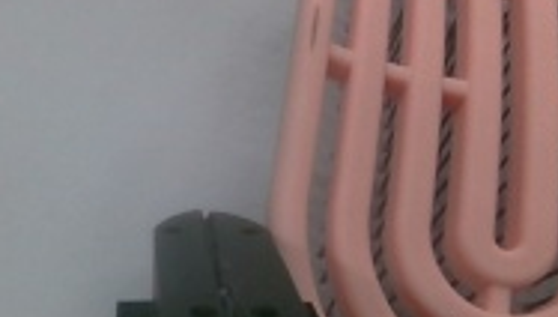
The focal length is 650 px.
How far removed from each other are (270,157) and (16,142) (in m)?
0.058

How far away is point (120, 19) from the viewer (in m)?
0.158

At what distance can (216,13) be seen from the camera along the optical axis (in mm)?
159

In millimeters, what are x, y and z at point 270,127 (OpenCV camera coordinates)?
(-3, -7, 147)

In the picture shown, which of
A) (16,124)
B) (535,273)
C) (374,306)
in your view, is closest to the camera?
(374,306)

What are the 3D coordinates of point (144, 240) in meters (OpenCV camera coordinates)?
(-0.028, 0.017, 0.135)

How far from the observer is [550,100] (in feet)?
0.397

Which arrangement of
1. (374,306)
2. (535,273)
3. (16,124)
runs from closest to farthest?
(374,306)
(535,273)
(16,124)

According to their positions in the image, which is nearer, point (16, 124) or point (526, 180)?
point (526, 180)

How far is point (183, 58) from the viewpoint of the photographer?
0.154 m

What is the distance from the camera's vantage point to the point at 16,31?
0.156m

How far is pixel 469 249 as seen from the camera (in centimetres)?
11.2

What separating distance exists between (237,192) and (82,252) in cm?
3.6

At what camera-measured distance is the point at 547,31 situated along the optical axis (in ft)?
0.411

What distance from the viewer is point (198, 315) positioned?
78mm

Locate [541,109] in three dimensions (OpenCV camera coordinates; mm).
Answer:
(43, -8, 120)

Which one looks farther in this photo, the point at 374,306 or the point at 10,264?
the point at 10,264

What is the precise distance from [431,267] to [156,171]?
64 mm

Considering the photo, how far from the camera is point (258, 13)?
16.0 cm

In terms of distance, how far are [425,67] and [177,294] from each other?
6.4 centimetres

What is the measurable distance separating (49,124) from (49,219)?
2.4cm

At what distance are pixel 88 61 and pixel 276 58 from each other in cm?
4.4
